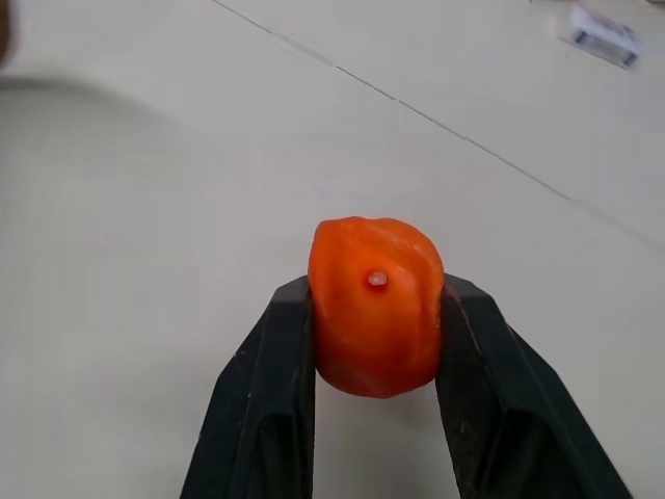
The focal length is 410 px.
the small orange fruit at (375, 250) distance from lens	3 inches
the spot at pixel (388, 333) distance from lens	3 inches
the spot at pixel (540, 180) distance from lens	9 inches
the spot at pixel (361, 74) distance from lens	9 inches
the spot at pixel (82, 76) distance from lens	7 inches
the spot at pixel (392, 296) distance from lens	3 inches
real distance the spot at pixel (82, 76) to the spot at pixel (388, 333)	7 inches
